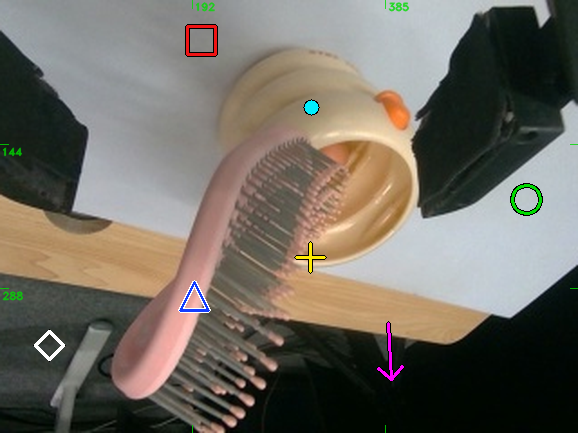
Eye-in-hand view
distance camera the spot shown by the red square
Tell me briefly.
I'd estimate 224 millimetres.
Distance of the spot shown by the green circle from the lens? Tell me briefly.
382 millimetres.
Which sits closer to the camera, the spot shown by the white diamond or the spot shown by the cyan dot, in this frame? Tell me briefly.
The spot shown by the cyan dot sits closer.
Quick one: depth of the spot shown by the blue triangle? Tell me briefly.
79 millimetres or so.
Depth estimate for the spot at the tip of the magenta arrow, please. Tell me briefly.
The spot at the tip of the magenta arrow sits about 1400 millimetres away.
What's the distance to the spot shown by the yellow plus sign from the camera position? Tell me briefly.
Looks like 219 millimetres.
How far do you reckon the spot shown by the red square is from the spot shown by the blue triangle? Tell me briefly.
Approximately 189 millimetres.
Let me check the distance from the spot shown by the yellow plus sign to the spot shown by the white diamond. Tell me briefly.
Roughly 1374 millimetres.
